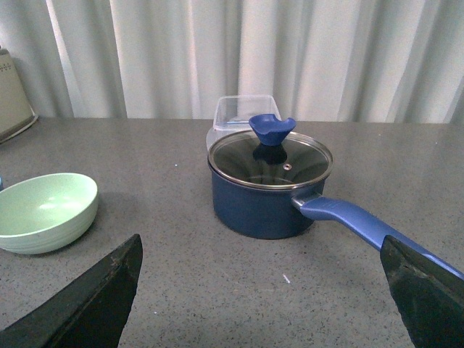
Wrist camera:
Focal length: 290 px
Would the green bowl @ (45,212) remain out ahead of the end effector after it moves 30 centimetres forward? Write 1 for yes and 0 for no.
0
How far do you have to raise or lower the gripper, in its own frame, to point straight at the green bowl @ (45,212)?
17.5 centimetres down
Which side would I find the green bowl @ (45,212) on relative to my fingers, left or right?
left
